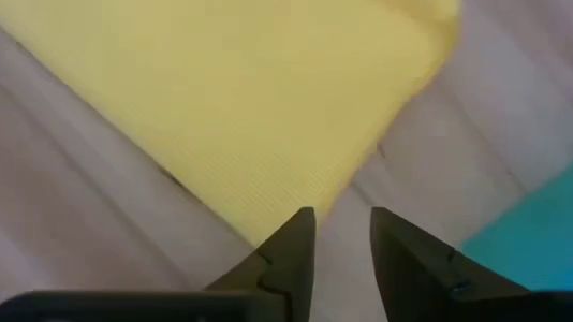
Ranking pixel column 214, row 272 and pixel column 495, row 192 by depth, the farther comes out as pixel column 495, row 192.
Pixel column 44, row 9 has a depth from the camera of 14 centimetres.
From the viewpoint of this photo, pixel column 341, row 194 is 15 centimetres away.
The vector from pixel column 341, row 135 to pixel column 495, row 192 has a length of 9 centimetres.
